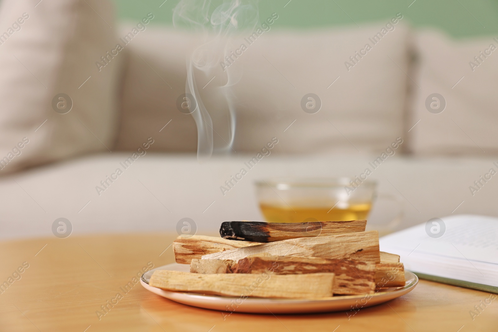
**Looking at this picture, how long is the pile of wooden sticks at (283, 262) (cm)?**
15.0 centimeters.

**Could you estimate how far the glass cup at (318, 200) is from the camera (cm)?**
59.1 centimeters.

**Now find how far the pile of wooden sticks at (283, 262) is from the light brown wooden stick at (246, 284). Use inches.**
1.0 inches.

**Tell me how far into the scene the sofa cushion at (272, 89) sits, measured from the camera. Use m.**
1.317 meters.

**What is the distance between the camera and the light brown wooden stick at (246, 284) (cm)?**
37.2 centimeters.

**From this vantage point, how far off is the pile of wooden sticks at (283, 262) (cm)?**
38.1 centimeters.

